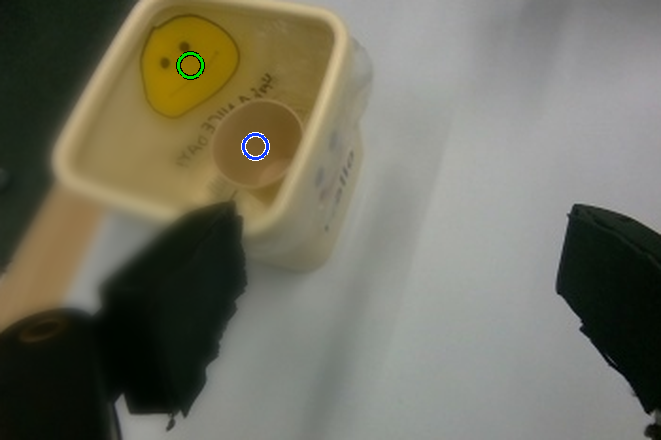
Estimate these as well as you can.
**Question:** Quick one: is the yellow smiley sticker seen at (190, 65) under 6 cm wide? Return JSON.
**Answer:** {"estimate": false}

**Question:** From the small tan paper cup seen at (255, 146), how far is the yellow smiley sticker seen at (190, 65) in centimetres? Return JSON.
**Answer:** {"estimate_cm": 8.0}

